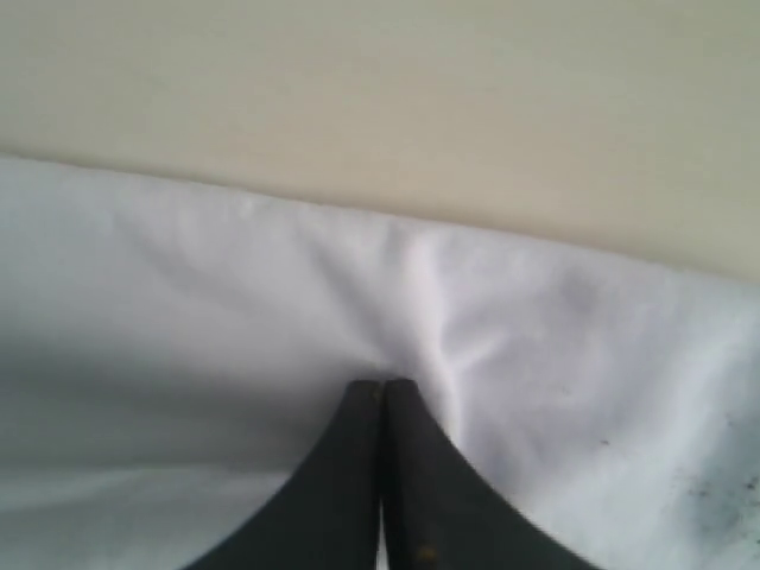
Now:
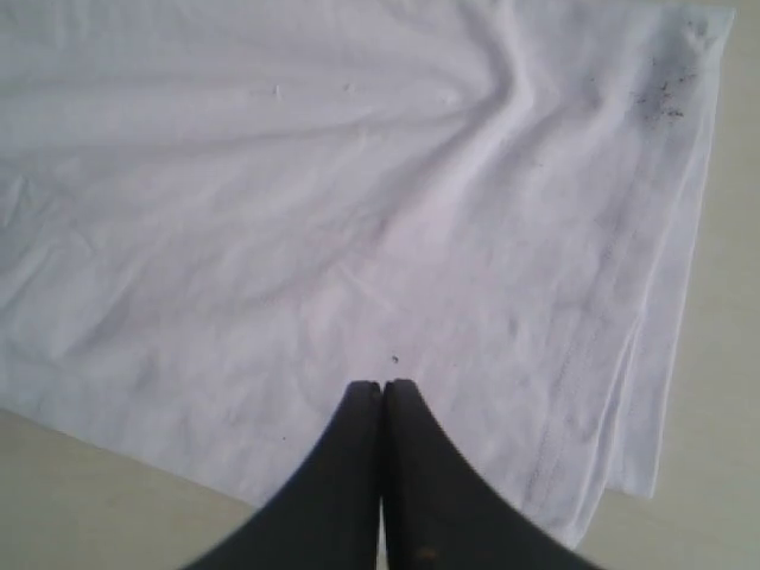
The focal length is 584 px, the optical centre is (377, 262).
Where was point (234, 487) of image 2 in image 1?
out of view
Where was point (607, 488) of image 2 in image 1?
out of view
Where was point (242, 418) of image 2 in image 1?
out of view
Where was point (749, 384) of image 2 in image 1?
out of view
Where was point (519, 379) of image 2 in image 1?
out of view
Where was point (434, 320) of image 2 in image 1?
out of view
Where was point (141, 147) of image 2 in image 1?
out of view
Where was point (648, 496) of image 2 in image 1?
out of view
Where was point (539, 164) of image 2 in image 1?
hidden
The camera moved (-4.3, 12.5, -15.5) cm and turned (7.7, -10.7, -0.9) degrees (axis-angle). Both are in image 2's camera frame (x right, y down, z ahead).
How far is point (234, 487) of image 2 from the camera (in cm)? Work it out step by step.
Same point in image 1: out of view, so can't triangulate
Estimated depth ≈ 26.8 cm
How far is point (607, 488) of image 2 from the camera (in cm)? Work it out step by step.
Same point in image 1: out of view, so can't triangulate
Estimated depth ≈ 25.0 cm
